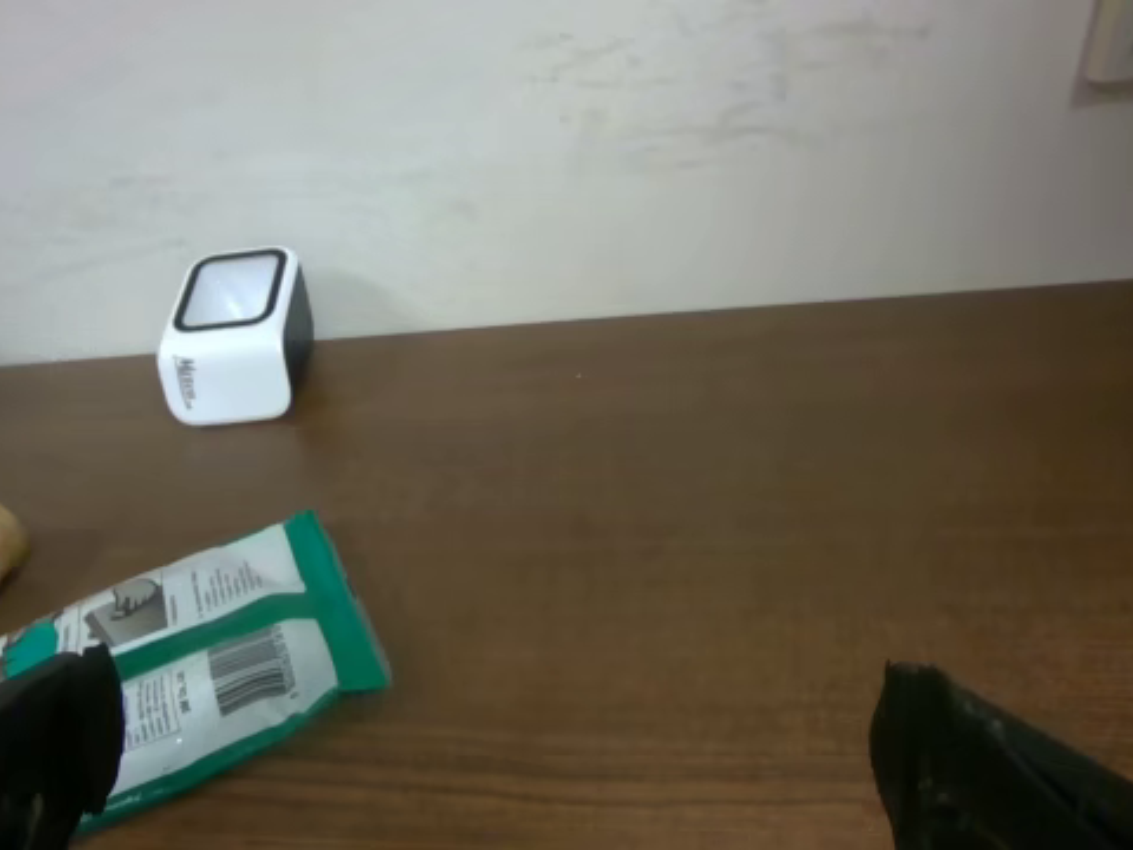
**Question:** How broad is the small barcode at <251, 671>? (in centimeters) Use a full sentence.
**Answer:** A grasp on the small barcode at <251, 671> requires a jaw opening of about 3.0 centimeters.

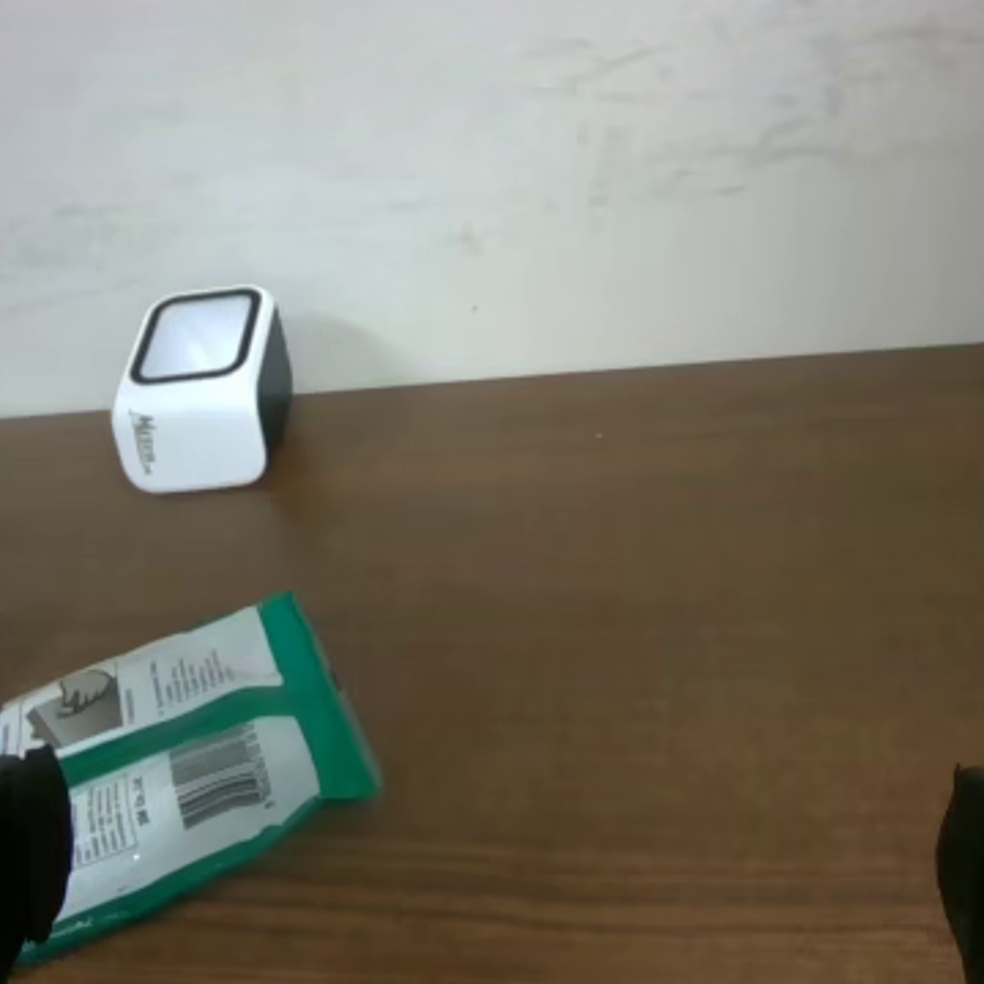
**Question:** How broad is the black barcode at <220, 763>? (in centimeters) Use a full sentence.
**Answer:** A grasp on the black barcode at <220, 763> requires a jaw opening of about 3.1 centimeters.

